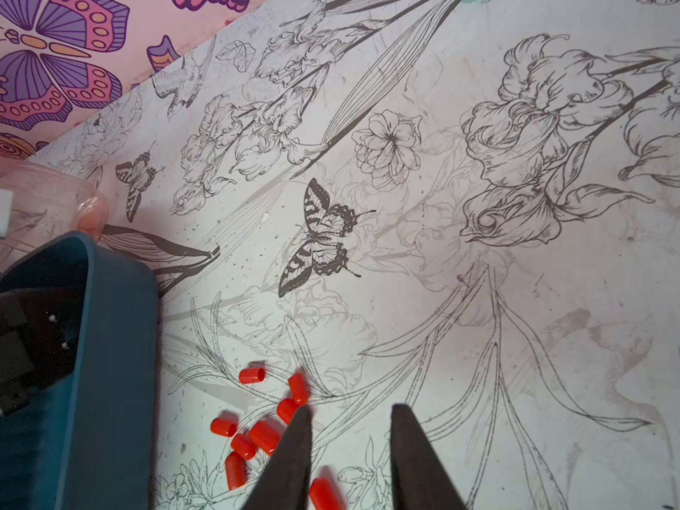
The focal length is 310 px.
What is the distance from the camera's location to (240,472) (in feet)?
0.68

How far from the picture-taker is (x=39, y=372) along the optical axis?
217 millimetres

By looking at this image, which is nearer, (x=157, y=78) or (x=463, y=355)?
(x=463, y=355)

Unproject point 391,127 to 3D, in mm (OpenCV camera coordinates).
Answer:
(40, -91, 235)

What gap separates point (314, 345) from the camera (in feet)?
0.70

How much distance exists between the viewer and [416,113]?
8.97 inches

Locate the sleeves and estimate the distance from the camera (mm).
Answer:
(264,435), 204 mm

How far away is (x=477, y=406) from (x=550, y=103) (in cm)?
17.6

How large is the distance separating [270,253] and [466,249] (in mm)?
148

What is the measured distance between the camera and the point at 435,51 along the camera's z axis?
0.24 m

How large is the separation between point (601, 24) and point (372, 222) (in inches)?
7.34

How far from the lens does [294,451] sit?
0.251ft

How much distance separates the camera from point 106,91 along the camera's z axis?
474 millimetres

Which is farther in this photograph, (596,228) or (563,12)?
(563,12)

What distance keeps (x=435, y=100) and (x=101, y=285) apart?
10.61 inches

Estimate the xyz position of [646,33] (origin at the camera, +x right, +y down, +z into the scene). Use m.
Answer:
(0.183, -0.123, 0.175)

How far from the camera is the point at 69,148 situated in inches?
18.30

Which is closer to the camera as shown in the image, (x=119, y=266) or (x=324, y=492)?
(x=324, y=492)
